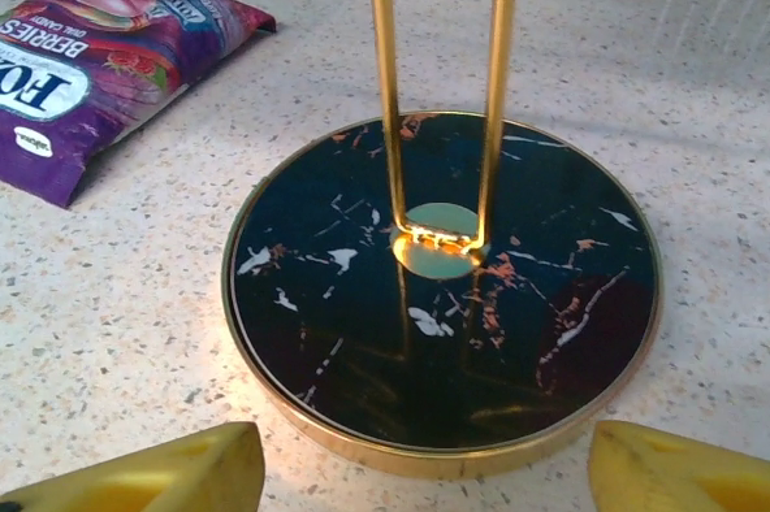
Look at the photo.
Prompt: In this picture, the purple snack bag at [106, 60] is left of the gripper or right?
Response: left

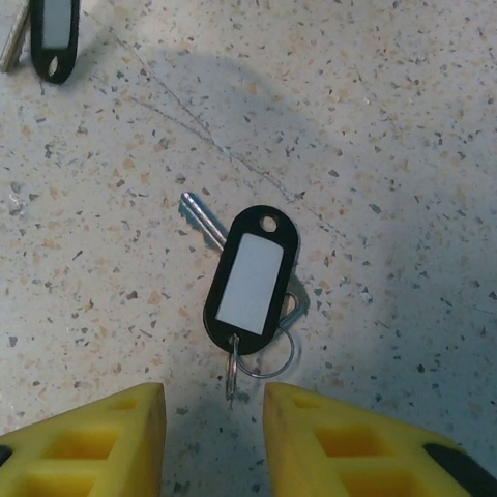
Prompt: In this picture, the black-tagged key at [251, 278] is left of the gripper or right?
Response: right

